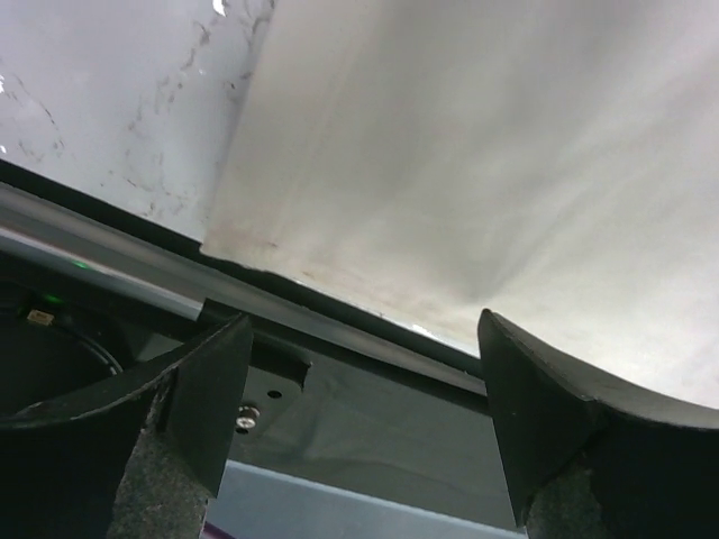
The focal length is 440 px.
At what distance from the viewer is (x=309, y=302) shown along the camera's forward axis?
170 millimetres

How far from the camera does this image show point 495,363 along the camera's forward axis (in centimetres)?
13.0

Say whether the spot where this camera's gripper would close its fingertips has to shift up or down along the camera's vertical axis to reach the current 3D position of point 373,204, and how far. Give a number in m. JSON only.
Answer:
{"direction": "up", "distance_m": 0.039}

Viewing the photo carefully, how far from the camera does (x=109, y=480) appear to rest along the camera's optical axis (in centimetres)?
6.9

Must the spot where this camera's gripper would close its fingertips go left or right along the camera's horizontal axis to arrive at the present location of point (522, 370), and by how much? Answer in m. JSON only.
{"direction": "right", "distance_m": 0.040}

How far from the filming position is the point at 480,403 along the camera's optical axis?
0.212 m

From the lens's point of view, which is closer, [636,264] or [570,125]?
[570,125]

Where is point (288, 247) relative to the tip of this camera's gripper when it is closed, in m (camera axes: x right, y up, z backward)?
(-0.024, 0.026, 0.004)

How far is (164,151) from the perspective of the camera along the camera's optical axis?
0.123m

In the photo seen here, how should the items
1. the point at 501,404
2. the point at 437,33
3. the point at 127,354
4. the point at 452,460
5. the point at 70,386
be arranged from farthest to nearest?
the point at 452,460 → the point at 127,354 → the point at 70,386 → the point at 501,404 → the point at 437,33

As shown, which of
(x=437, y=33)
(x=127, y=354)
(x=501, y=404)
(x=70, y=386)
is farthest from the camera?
(x=127, y=354)

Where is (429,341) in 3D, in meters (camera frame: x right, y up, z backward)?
(0.026, -0.029, -0.182)

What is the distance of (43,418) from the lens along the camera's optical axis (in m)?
0.065

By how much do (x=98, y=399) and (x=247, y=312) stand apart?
0.312 feet

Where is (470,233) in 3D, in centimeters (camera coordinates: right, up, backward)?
(3.3, 1.2, -14.0)

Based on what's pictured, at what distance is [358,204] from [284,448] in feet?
0.528

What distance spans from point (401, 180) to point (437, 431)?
0.483ft

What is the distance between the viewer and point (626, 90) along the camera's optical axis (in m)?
0.108

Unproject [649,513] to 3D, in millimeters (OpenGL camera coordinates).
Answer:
(41, -35, -63)

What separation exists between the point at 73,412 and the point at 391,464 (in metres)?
0.208

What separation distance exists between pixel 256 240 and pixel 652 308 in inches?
5.71

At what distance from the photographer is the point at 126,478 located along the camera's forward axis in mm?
74

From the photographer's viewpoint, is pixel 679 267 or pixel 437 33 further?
pixel 679 267

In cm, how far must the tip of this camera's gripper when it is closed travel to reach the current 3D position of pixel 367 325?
2.9

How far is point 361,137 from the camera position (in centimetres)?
11.9

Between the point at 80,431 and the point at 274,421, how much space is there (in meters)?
0.158

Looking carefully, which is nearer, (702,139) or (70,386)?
(702,139)
